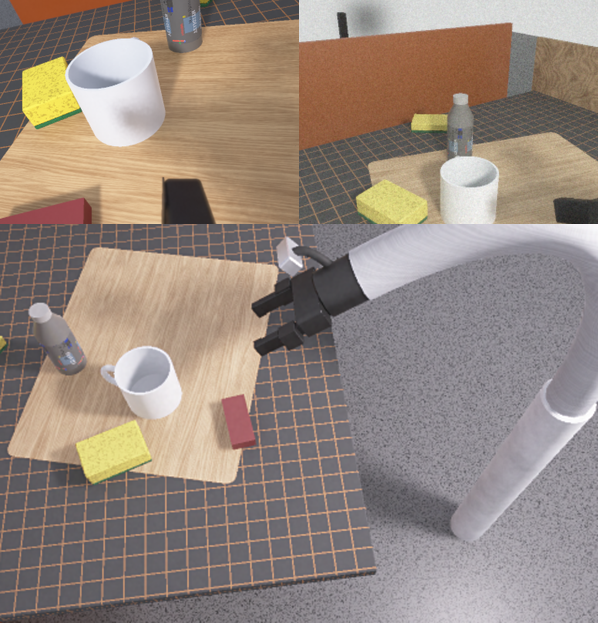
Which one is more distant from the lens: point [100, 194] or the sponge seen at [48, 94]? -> Comparing the sponge seen at [48, 94] and point [100, 194], the more distant object is the sponge seen at [48, 94].
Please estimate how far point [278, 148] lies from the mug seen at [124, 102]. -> The direct distance between point [278, 148] and the mug seen at [124, 102] works out to 153 mm.
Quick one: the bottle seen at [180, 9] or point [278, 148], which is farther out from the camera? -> Of point [278, 148] and the bottle seen at [180, 9], the more distant from the viewpoint is the bottle seen at [180, 9].
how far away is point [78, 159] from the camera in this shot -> In this image, the depth of point [78, 159] is roughly 293 mm.
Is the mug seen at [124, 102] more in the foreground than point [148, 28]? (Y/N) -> Y
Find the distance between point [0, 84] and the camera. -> The picture puts point [0, 84] at a depth of 452 mm.
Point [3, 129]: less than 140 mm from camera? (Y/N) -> N
